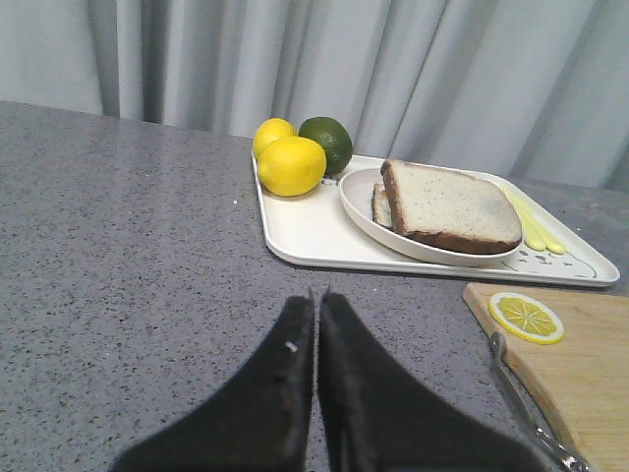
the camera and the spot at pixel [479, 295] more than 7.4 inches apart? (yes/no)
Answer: yes
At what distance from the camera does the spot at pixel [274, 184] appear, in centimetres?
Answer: 50.7 centimetres
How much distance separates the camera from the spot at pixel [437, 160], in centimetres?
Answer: 79.1 centimetres
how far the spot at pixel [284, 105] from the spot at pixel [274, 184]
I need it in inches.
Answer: 9.6 inches
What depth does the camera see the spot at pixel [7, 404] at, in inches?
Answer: 9.8 inches
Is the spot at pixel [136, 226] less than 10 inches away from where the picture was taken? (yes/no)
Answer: no
